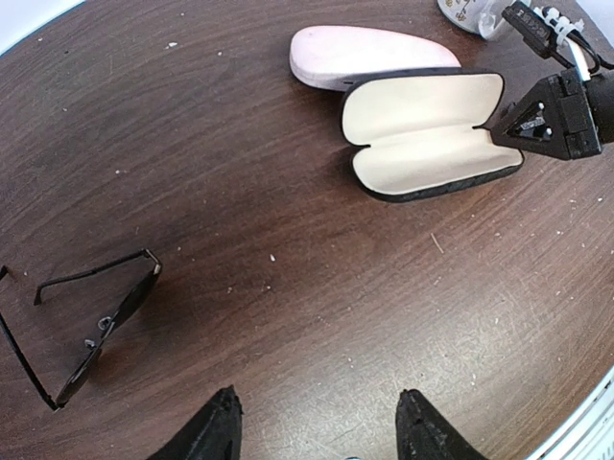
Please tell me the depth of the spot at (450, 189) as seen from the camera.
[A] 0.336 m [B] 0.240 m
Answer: [B]
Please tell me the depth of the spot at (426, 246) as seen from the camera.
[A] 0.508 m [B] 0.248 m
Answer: [B]
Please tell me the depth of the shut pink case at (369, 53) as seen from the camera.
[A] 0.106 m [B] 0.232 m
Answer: [B]
